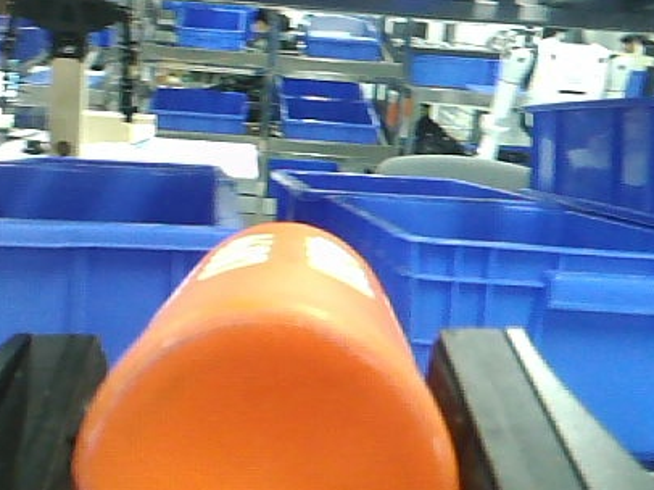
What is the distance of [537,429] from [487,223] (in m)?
0.942

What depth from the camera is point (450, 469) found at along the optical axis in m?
0.092

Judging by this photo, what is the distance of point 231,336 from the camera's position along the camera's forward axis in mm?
89

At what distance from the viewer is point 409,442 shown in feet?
0.297

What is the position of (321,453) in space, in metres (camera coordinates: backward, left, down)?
(-0.092, 0.001, 0.023)

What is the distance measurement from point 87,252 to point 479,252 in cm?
28.9

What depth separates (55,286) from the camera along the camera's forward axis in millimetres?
543

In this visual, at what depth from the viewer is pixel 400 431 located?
90 mm

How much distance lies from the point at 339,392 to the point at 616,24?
4.820ft

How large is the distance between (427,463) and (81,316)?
1.622 feet

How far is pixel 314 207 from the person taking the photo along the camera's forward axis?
95.5 centimetres

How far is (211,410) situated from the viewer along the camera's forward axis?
91 mm

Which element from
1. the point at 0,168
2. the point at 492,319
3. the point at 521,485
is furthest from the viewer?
the point at 0,168

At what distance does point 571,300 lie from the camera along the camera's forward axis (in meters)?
0.615

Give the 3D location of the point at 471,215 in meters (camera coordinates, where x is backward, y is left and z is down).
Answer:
(-1.013, -0.178, -0.038)

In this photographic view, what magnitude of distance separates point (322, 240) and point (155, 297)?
0.431m

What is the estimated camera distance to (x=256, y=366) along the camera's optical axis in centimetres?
9.0

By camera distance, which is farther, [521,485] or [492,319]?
[492,319]

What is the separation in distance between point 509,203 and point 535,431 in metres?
0.983

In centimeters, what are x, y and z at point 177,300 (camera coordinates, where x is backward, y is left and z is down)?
(-11.4, 2.1, 0.8)

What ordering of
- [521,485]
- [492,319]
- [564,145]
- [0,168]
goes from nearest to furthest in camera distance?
[521,485], [492,319], [0,168], [564,145]

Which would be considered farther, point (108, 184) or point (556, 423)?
point (108, 184)

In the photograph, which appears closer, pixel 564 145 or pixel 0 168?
pixel 0 168
